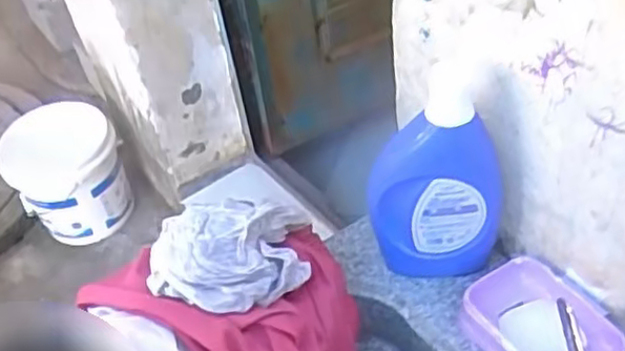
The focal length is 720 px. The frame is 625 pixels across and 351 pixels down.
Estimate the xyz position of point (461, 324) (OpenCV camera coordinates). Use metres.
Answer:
(0.124, 0.124, 0.588)

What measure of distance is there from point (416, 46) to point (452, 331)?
0.245 metres

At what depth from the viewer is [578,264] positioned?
0.567m

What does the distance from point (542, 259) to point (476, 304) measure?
0.224 ft

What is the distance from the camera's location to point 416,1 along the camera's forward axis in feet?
1.921

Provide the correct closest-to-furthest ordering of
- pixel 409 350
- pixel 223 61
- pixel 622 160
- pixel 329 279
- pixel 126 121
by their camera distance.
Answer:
pixel 622 160, pixel 329 279, pixel 409 350, pixel 223 61, pixel 126 121

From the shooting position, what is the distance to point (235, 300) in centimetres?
54.8

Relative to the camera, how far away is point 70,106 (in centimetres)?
193.7

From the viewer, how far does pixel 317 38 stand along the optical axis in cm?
173.5

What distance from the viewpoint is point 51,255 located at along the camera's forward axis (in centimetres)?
192.5

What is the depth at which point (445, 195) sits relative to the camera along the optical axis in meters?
0.567

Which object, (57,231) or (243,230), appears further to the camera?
(57,231)

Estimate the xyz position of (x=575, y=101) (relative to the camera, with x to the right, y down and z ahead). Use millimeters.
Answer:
(179, -50, 484)

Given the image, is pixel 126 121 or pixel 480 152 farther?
pixel 126 121

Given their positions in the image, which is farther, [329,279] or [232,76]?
[232,76]

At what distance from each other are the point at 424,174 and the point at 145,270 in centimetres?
23.2

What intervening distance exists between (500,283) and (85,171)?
4.804ft

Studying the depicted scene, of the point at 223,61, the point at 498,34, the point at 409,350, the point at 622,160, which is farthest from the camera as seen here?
the point at 223,61

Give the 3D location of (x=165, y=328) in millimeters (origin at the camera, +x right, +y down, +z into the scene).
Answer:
(-112, 117, 549)

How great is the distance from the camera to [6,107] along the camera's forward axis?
256.8cm

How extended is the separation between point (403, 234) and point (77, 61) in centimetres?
242.4

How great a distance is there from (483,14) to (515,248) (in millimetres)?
219

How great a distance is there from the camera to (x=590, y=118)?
0.474 metres
